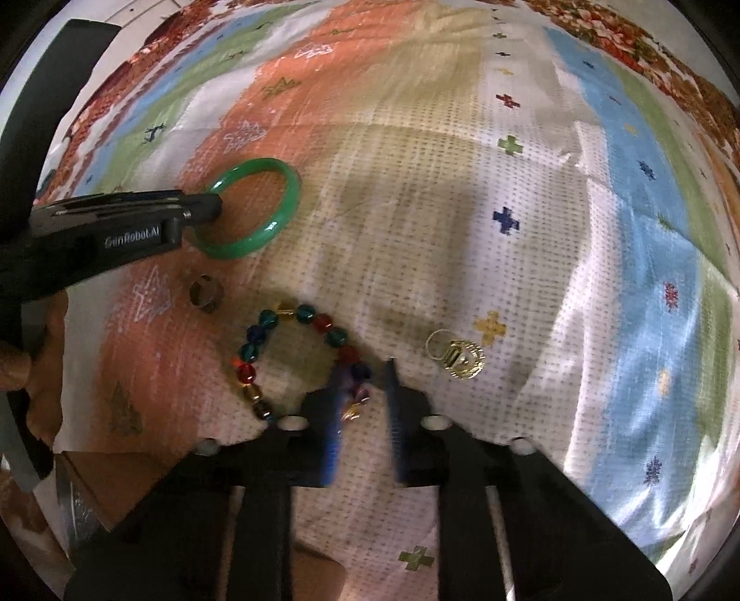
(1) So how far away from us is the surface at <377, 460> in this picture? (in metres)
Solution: 0.109 metres
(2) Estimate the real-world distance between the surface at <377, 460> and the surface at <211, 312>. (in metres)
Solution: 0.111 metres
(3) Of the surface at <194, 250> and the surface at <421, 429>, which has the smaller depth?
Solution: the surface at <421, 429>
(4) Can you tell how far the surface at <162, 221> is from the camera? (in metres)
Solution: 0.084 metres
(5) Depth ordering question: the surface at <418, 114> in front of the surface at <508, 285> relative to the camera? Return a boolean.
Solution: false
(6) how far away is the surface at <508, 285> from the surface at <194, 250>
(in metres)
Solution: 0.175 metres
